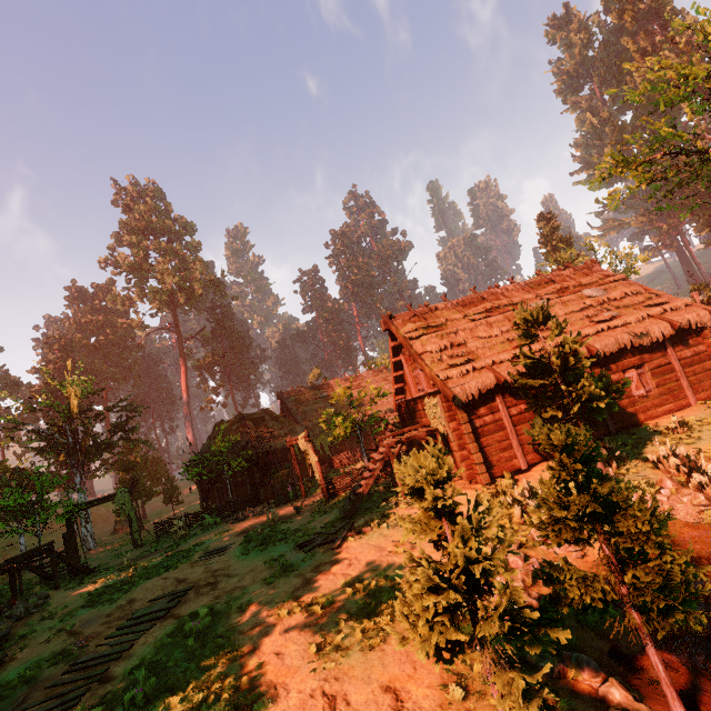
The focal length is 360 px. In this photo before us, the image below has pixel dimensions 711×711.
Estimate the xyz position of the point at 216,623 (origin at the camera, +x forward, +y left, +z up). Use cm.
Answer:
(859, 337, -649)

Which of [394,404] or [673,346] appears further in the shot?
[394,404]

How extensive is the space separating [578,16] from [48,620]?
112739 millimetres

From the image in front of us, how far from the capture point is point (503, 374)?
44.4ft

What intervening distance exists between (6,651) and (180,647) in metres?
7.98

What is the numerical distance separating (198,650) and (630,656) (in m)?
8.10

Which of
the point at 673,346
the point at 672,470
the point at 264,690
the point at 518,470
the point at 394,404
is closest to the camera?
the point at 264,690

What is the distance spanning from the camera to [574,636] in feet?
20.4

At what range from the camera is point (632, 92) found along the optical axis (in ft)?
57.9

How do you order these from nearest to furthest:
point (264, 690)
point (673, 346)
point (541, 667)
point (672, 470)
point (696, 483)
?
point (541, 667)
point (264, 690)
point (696, 483)
point (672, 470)
point (673, 346)

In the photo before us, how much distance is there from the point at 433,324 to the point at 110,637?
1549 centimetres

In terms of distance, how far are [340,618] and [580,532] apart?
5.70 m

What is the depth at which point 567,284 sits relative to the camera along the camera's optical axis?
18.2 m

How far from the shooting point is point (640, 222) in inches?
2586

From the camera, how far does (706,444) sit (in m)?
11.4

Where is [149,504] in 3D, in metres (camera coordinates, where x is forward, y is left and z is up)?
(47.34, 27.44, -19.90)

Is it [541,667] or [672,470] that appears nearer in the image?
[541,667]

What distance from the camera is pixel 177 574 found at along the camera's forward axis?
12.7 metres

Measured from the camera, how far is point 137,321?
2185 inches

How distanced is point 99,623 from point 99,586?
15.1ft

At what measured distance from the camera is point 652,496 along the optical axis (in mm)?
4488

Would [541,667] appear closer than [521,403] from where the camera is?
Yes

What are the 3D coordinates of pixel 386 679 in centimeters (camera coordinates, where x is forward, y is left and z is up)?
(583, -50, -531)
